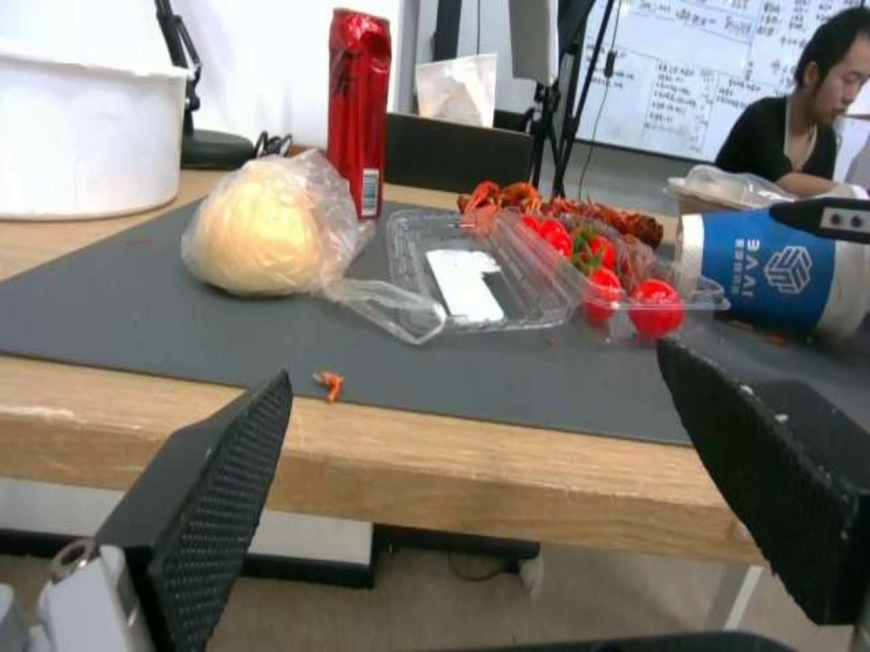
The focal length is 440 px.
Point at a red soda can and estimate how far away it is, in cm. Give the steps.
Position in the image: (361, 46)
Opposite edges: (328, 113), (385, 114)
Size in pixels = sqrt((385 - 328)^2 + (114 - 113)^2) = 57 px
Actual size: about 5.3 cm
Distance from the camera = focal length * actual size / size in pixels = 440 * 5.3 / 57 = 40.9 cm
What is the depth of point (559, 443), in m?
0.19
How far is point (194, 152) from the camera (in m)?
0.56
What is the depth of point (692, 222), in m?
0.34
